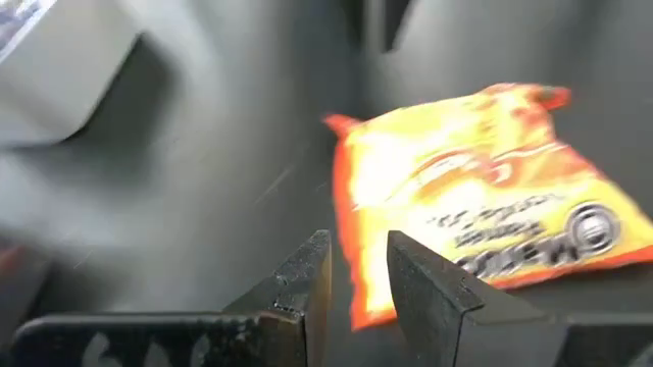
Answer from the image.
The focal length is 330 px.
- offset from gripper axis to the packet at column 459, row 173: right: 5 cm / up: 1 cm
- the white bin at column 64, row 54 alignment move from the tool axis: left: 25 cm / up: 7 cm
- gripper advance to level with the packet at column 459, row 173: 6 cm
